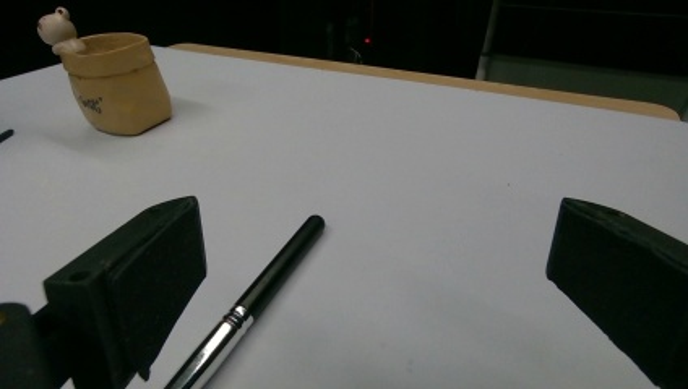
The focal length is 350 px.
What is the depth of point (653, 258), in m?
0.066
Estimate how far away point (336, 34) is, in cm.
179.3
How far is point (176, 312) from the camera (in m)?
0.075
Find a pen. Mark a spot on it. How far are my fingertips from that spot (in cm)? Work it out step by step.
Where the fingertips would meet: at (371, 214), depth: about 11.2 cm
Pen: at (198, 368), depth: about 13.9 cm
Forward = object depth - fingertip depth = 13.9 - 11.2 = 2.7 cm
Right of the fingertips: about -6.6 cm
Down from the fingertips: about 6.3 cm
Total distance = sqrt(forward^2 + right^2 + down^2) = sqrt(2.7^2 + (-6.6)^2 + 6.3^2) = 9.5 cm
